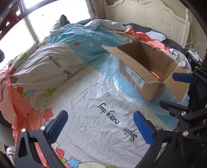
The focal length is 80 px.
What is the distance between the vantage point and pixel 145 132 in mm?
68

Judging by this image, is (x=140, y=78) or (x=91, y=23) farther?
(x=91, y=23)

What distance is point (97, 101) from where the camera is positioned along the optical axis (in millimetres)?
359

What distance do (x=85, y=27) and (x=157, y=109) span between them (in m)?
0.715

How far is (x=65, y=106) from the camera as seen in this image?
1.224ft

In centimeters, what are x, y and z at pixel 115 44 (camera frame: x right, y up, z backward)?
(11.0, 33.3, -53.5)

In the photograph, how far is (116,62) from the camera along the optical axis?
0.423 meters

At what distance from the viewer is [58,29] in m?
0.391

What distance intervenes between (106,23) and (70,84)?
0.548m

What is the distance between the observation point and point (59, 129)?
82 millimetres

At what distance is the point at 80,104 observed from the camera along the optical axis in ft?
1.203

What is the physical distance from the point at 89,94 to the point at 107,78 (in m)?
0.125

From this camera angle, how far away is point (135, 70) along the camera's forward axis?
175mm

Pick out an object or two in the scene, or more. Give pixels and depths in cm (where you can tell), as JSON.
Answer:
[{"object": "clear plastic bag", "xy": [110, 80]}, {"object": "rumpled duvet", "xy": [42, 62], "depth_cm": 35.0}]

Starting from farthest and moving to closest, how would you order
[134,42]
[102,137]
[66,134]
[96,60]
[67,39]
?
[96,60] > [67,39] > [134,42] > [66,134] > [102,137]

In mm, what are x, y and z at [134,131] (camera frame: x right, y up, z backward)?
(128, -166, -253)

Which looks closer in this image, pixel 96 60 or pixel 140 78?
pixel 140 78

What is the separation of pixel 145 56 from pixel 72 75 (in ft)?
1.506
